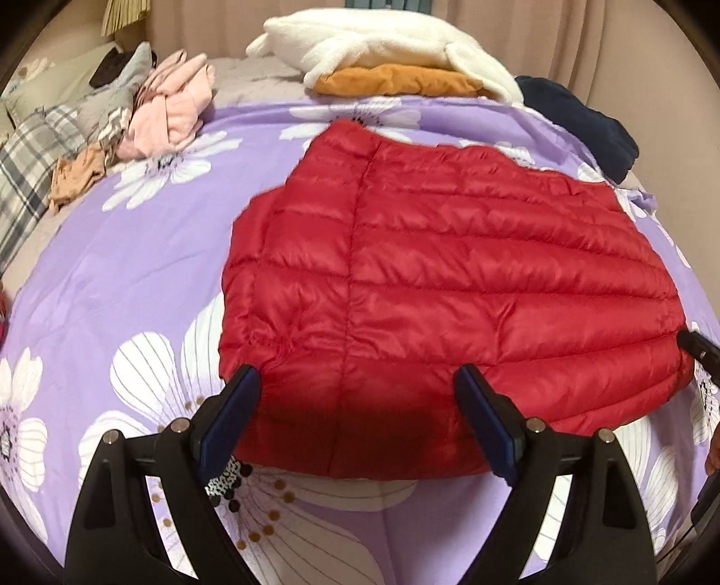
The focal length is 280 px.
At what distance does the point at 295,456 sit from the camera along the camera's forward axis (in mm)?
106

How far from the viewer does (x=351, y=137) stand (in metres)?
0.196

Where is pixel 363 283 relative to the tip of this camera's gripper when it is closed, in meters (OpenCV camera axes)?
(0.001, -0.041, 0.003)

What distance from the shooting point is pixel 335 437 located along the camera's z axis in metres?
0.106

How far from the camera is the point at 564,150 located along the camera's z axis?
0.403 metres

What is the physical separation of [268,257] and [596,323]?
19.7 centimetres

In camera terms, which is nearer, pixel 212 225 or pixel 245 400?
pixel 245 400

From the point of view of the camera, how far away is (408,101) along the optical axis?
15.53 inches

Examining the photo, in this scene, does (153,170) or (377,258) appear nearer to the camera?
(377,258)

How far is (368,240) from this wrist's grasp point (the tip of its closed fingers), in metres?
0.065

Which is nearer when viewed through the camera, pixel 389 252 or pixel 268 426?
pixel 268 426

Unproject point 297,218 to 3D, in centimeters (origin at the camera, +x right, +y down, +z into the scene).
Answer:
(-3.6, -4.4, 14.9)

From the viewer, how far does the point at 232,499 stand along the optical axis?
4.29 inches

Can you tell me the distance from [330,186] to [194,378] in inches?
5.99

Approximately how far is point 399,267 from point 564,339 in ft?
0.332

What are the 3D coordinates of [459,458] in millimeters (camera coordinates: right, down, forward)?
(44, 74, 105)

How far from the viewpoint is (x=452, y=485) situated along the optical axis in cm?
12.1

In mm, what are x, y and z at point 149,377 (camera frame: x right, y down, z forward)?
(-149, 57, 147)

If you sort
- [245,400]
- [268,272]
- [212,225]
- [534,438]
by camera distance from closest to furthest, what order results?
[534,438] → [245,400] → [268,272] → [212,225]

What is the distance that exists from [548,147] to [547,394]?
21.02 inches

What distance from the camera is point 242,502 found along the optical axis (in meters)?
0.109

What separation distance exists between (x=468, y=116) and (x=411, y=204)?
39.7 centimetres

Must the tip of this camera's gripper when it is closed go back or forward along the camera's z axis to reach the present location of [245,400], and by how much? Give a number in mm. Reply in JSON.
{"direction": "back", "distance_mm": 38}

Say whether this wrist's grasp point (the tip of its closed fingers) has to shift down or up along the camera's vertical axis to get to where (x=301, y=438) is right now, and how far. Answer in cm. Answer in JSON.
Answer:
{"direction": "down", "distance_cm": 2.6}

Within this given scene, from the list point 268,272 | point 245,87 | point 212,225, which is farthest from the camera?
point 245,87

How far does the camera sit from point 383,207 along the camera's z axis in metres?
0.154

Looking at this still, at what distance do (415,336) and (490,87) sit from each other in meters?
0.531
